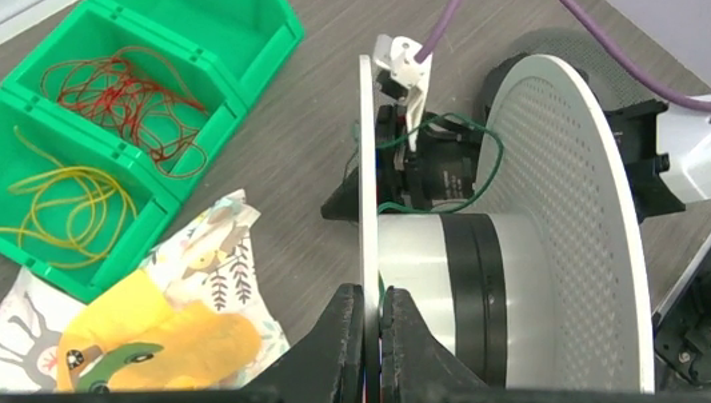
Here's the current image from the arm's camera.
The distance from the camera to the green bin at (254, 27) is 67.3 centimetres.
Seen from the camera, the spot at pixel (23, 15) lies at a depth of 65.7 centimetres.
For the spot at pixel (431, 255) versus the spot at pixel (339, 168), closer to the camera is the spot at pixel (431, 255).
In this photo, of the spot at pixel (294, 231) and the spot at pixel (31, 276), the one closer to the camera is the spot at pixel (31, 276).
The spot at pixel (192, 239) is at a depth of 53.3 centimetres.
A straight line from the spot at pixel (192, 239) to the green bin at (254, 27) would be 27.5 centimetres long.
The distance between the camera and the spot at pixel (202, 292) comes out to 55.0 centimetres.
